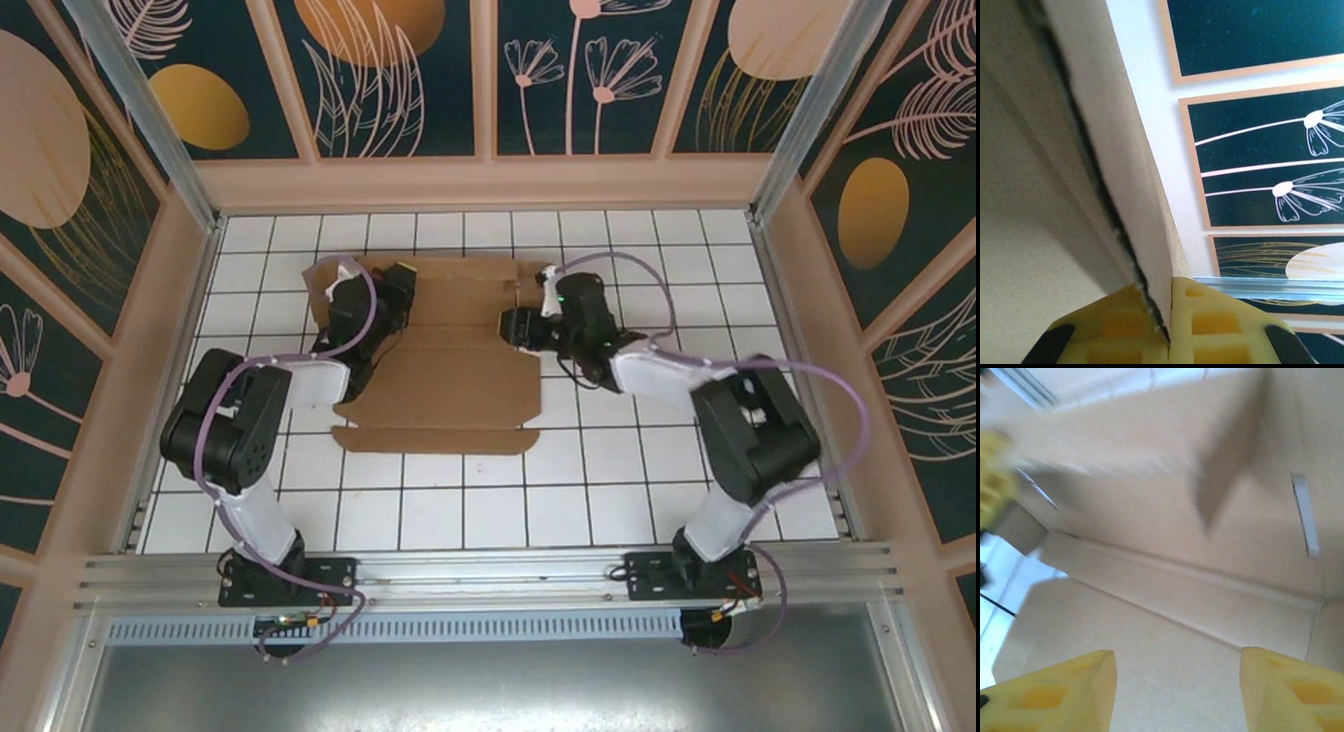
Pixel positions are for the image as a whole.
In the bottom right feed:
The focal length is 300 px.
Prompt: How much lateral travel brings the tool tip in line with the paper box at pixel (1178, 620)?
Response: The left/right displacement of the paper box at pixel (1178, 620) relative to the tool tip is 0.4 cm to the right.

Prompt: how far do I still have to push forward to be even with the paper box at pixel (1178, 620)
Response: Measured along the approach axis, the fingertips are short of the paper box at pixel (1178, 620) by 12.9 cm.

